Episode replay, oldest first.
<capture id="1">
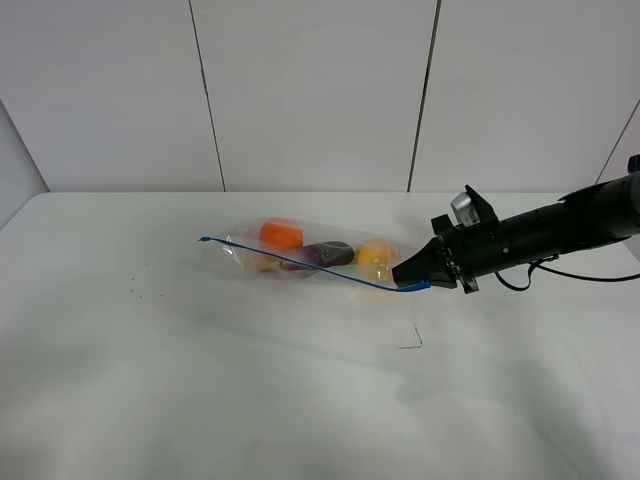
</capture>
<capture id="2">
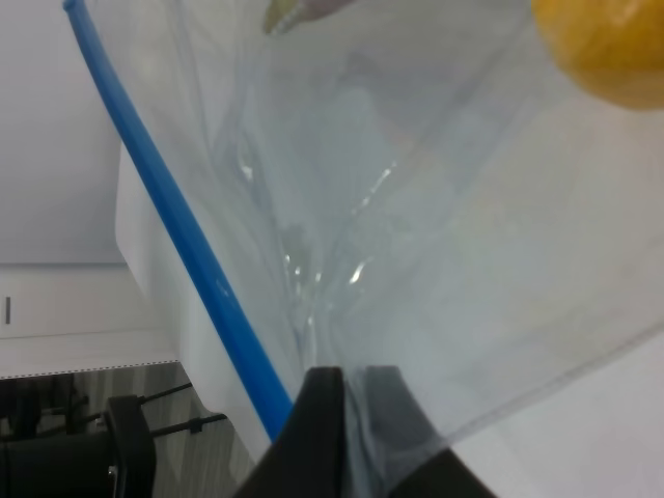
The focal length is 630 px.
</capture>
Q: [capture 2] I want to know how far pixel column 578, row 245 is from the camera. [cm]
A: 23.1 cm
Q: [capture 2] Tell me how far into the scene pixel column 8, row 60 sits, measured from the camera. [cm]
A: 67.1 cm
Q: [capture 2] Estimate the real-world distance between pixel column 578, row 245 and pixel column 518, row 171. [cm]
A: 3.9 cm
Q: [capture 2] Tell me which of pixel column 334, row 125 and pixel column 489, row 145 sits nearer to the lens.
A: Pixel column 489, row 145
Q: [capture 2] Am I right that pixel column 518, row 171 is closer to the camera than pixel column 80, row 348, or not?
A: Yes
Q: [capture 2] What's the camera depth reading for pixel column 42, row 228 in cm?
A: 83.8 cm
